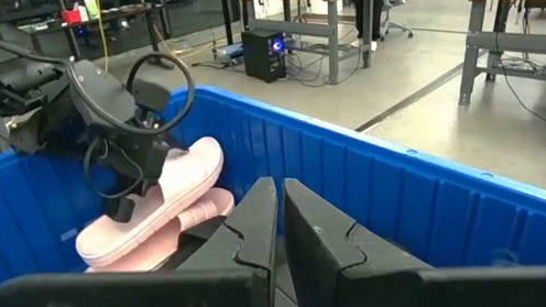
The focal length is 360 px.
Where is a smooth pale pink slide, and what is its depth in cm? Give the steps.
Position in the image: (110, 238)
Edges: (87, 262), (218, 144)
Size in the image = sqrt((218 - 87)^2 + (262 - 144)^2) = 176 px
True size ≈ 24.0 cm
Depth = focal length * true size / size in the image = 360 * 24.0 / 176 = 49.1 cm
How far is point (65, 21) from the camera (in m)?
3.872
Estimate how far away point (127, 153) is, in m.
0.415
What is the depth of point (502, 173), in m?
2.052
